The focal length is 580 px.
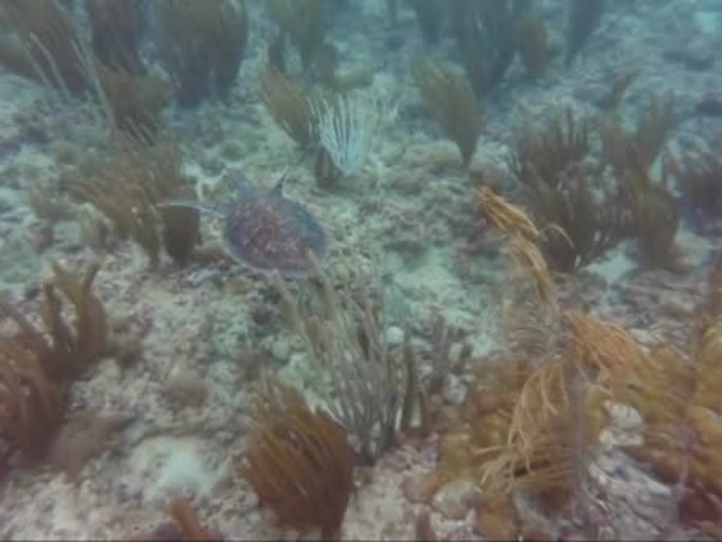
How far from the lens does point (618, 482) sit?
2518mm

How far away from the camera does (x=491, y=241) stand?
417 centimetres

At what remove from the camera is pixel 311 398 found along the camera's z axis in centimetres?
304

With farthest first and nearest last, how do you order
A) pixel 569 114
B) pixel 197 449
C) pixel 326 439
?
1. pixel 569 114
2. pixel 197 449
3. pixel 326 439

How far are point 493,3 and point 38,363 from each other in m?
6.72

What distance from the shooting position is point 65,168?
4344mm

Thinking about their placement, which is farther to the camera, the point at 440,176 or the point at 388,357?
the point at 440,176

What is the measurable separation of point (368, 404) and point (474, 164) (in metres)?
3.09

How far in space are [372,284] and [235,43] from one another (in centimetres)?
325

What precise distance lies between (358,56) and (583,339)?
5399 mm

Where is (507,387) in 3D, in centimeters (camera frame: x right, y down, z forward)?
(68, 55, 277)

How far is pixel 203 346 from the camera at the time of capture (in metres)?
3.14

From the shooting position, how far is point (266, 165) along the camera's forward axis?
16.3ft

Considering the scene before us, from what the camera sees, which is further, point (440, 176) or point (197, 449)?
point (440, 176)

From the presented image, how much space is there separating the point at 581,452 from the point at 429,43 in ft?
20.9

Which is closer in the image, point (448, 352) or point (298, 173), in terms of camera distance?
point (448, 352)

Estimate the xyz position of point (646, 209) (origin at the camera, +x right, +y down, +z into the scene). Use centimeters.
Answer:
(191, -41, 402)

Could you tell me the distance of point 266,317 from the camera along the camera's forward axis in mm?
3337

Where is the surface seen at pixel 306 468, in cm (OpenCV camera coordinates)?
(-21, 75, 219)

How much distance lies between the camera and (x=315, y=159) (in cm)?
483

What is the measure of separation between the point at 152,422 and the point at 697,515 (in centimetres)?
234

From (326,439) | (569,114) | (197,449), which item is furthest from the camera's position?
(569,114)

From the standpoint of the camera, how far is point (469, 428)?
266 centimetres
